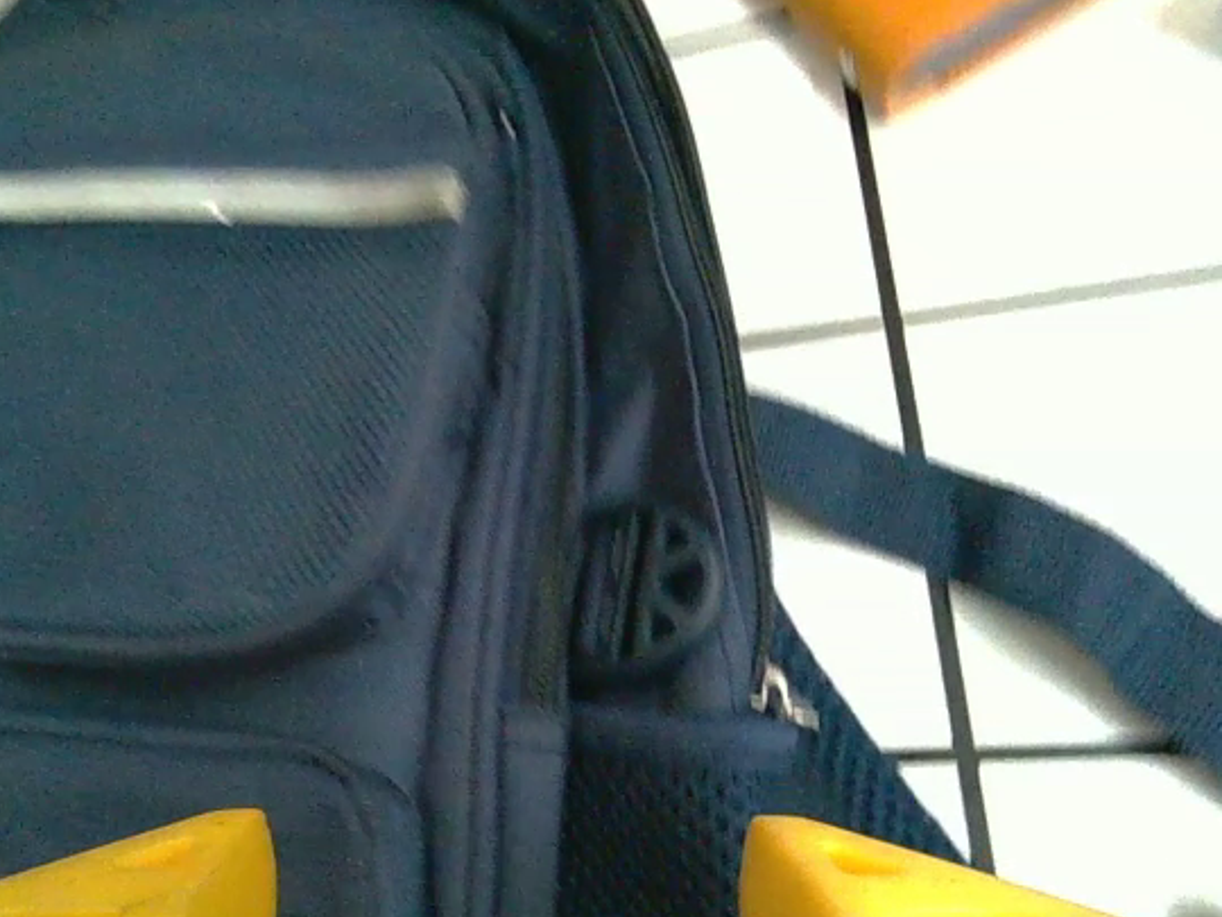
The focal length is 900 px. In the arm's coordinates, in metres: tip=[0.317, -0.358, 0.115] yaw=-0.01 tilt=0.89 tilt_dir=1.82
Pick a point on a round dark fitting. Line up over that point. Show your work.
Round dark fitting: at (646, 592)
Going straight down, the gripper lands at: (591, 874)
Error right in the image ≈ 0.010 m
Error up in the image ≈ 0.044 m
Image right, in the arm's axes = (cos(yaw), sin(yaw)) = (cos(-0.01), sin(-0.01)) = (1.000, -0.010)
Image up, in the arm's axes = (-sin(yaw), cos(yaw)) = (0.010, 1.000)
Move = error right × image right + error up × image up = 0.010 × (1.000, -0.010) + 0.044 × (0.010, 1.000) = (0.010, 0.044) m
Target = tip + move = (0.317, -0.358) + (0.010, 0.044) = (0.327, -0.314) m
Length of the move = √(0.010² + 0.044²) = 0.045 m
Lined up already (within 0.02 m)? 0.045 ≥ 0.02, so no
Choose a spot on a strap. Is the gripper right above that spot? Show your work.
Strap: at (974, 544)
Going straight down, the gripper lands at: (591, 874)
Error right in the image ≈ 0.071 m
Error up in the image ≈ 0.065 m
Image right, in the arm's axes = (cos(yaw), sin(yaw)) = (cos(-0.01), sin(-0.01)) = (1.000, -0.010)
Image up, in the arm's axes = (-sin(yaw), cos(yaw)) = (0.010, 1.000)
Move = error right × image right + error up × image up = 0.071 × (1.000, -0.010) + 0.065 × (0.010, 1.000) = (0.072, 0.064) m
Target = tip + move = (0.317, -0.358) + (0.072, 0.064) = (0.389, -0.294) m
Length of the move = √(0.072² + 0.064²) = 0.096 m
Lined up (within 0.02 m)? 0.096 ≥ 0.02, so no
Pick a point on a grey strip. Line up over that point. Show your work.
Grey strip: at (114, 198)
Going straight down, the gripper lands at: (591, 874)
Error right in the image ≈ -0.105 m
Error up in the image ≈ 0.148 m
Image right, in the arm's axes = (cos(yaw), sin(yaw)) = (cos(-0.01), sin(-0.01)) = (1.000, -0.010)
Image up, in the arm's axes = (-sin(yaw), cos(yaw)) = (0.010, 1.000)
Move = error right × image right + error up × image up = -0.105 × (1.000, -0.010) + 0.148 × (0.010, 1.000) = (-0.104, 0.149) m
Target = tip + move = (0.317, -0.358) + (-0.104, 0.149) = (0.213, -0.209) m
Length of the move = √((-0.104)² + 0.149²) = 0.182 m
Lined up already (within 0.02 m)? 0.182 ≥ 0.02, so no
